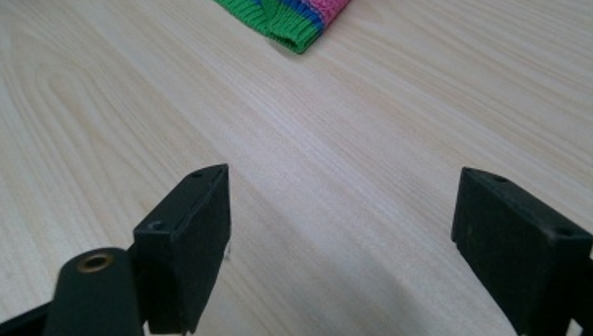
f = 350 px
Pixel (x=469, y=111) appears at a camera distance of 16.8 cm.
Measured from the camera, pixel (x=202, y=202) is 7.8 cm away.
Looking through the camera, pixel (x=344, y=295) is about 12.3 cm away.
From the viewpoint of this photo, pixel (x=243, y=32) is 20.7 cm away.
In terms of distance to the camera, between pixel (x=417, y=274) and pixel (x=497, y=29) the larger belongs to pixel (x=497, y=29).
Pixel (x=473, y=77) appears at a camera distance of 18.0 cm.
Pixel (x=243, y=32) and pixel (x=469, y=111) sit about 13.4 cm from each other.
